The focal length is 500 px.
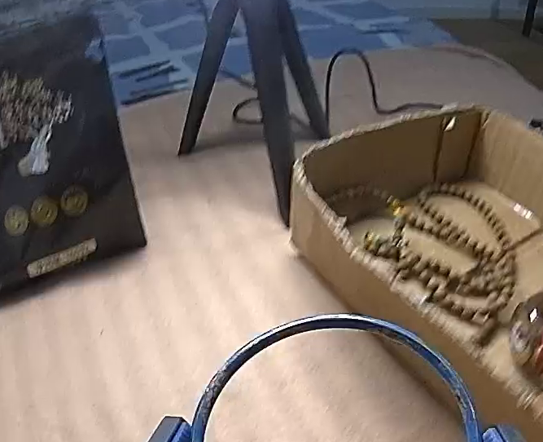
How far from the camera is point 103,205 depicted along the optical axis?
295mm

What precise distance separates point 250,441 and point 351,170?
0.566ft

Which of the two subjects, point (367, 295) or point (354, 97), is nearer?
point (367, 295)

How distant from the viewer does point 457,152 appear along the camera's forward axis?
0.352 meters

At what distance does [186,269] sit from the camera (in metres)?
0.308

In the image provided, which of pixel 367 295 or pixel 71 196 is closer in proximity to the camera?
pixel 367 295

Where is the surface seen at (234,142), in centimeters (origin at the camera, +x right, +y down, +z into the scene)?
(-3.2, -6.8, 42.8)

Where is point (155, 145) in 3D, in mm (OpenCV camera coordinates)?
(-101, -67, 431)

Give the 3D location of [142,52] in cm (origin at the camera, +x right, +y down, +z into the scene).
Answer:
(-18.5, -24.2, 67.3)

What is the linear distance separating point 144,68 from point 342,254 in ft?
1.552

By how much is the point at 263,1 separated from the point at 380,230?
0.166m

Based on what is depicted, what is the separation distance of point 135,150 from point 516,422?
0.363 metres

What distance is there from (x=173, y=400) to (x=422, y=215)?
7.87 inches

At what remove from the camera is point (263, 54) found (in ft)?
1.022

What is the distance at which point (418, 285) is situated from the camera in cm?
27.8

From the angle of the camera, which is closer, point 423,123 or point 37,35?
point 37,35

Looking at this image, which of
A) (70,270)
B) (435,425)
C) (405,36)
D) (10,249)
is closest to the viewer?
(435,425)

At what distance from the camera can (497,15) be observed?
198.2 cm

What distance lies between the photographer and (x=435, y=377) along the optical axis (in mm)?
221

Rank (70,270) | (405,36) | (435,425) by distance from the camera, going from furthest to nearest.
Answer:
(405,36) > (70,270) > (435,425)

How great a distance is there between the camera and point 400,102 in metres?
0.482

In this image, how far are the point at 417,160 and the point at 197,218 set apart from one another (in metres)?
0.157

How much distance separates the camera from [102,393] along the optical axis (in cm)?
23.9
